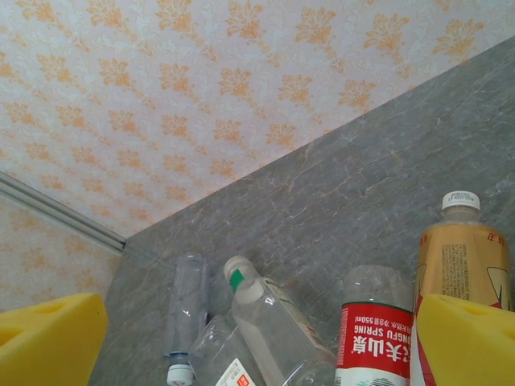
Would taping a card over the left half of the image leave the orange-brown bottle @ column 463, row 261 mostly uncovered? yes
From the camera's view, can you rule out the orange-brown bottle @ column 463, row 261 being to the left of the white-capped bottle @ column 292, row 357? yes
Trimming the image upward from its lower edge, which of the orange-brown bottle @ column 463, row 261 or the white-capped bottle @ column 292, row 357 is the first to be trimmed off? the white-capped bottle
